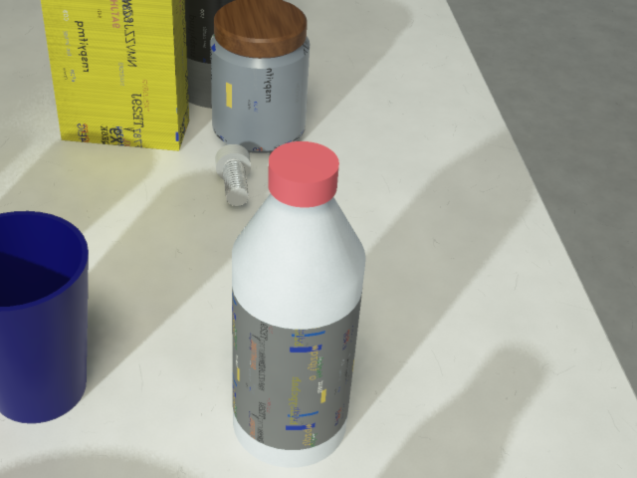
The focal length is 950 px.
direct distance the bottle at (296, 313)–the cup at (28, 337) (millimeters):
134
direct distance the jar at (259, 74)–the point at (279, 449) (millimeters):
278
direct distance the point at (40, 73)–the point at (354, 80) (millimeters):
259
direct distance the point at (297, 353)–the point at (293, 468) (millimeters):
88
direct distance the point at (279, 395)–the point at (578, 120) (millimeters):
2102
viewer distance to the cup at (28, 337) (millimeters):
449
farther of the jar at (259, 74) and the bottle at (296, 313):
jar
depth at the point at (293, 468) (millimeters):
492
